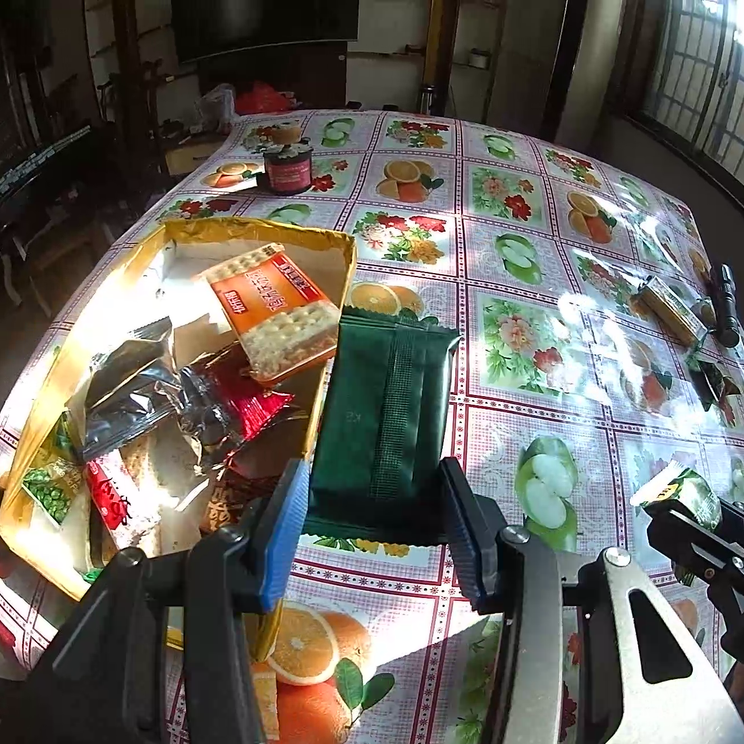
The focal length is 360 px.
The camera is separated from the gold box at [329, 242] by 27.1 centimetres.
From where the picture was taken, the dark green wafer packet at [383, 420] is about 12.4 centimetres away.
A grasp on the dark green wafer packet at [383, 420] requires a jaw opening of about 4.5 centimetres.
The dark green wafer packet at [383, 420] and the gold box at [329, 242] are 19.8 centimetres apart.
